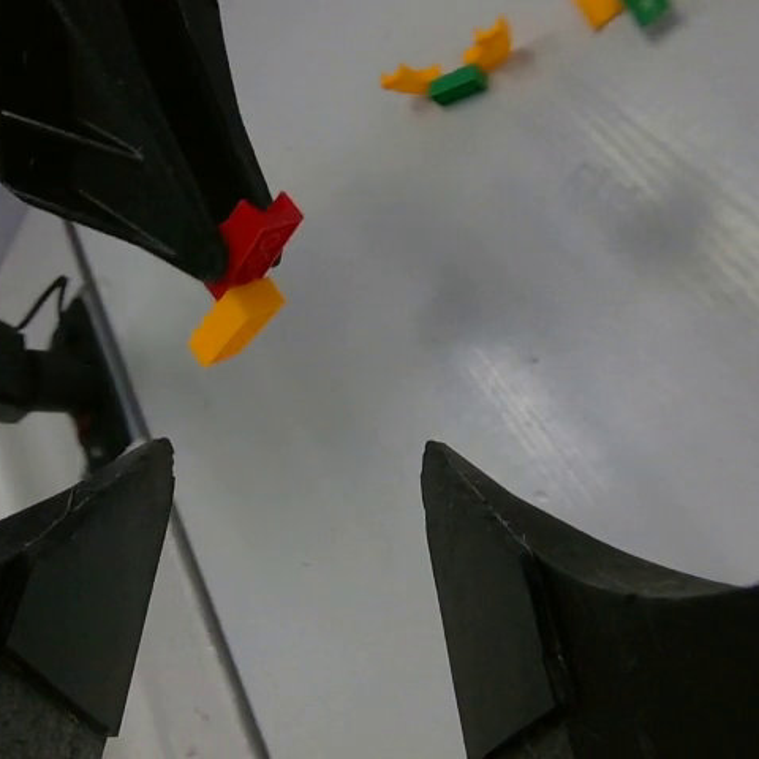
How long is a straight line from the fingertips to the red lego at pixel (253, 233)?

0.06 m

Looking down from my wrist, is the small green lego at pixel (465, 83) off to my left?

No

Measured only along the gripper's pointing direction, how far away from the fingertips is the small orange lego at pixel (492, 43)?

0.27 m

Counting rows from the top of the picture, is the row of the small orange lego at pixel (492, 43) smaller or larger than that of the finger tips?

Smaller

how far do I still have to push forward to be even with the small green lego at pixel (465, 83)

0.28 m

